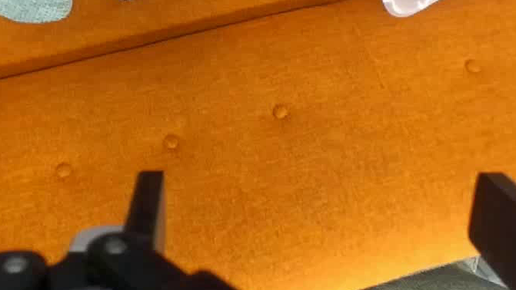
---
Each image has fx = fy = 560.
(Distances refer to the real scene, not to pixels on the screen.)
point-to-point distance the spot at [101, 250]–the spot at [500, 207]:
10.3 centimetres
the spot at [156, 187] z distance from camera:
14.5 centimetres
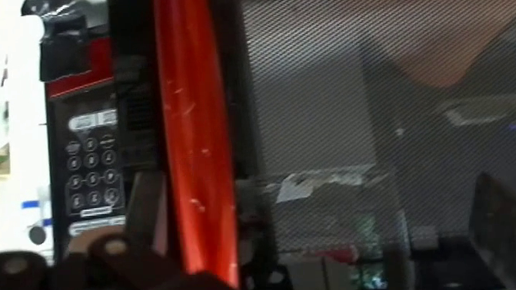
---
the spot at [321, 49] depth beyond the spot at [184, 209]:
7.5 centimetres
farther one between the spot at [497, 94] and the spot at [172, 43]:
the spot at [497, 94]
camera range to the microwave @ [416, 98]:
31.2 centimetres
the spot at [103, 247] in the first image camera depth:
11.2 centimetres
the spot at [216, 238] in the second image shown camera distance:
22.6 centimetres
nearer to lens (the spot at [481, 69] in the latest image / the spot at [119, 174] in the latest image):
the spot at [481, 69] in the latest image
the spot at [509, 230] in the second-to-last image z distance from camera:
14.8 centimetres
